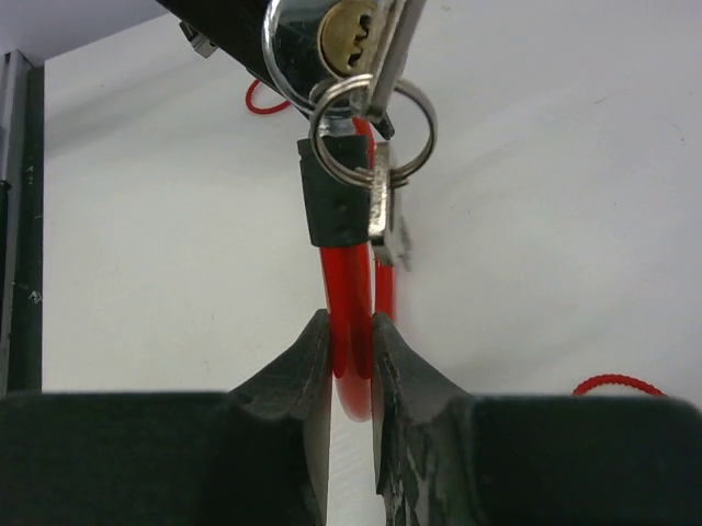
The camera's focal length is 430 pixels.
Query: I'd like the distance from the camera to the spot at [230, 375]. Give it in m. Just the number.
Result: 0.286
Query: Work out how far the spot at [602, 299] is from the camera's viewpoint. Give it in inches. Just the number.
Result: 10.8
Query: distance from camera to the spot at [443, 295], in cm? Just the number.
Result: 29.4
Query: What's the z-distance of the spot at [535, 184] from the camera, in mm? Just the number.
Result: 335
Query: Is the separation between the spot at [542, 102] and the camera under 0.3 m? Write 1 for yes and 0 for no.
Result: 0
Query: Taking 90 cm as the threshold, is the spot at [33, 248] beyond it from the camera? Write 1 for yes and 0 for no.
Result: 0
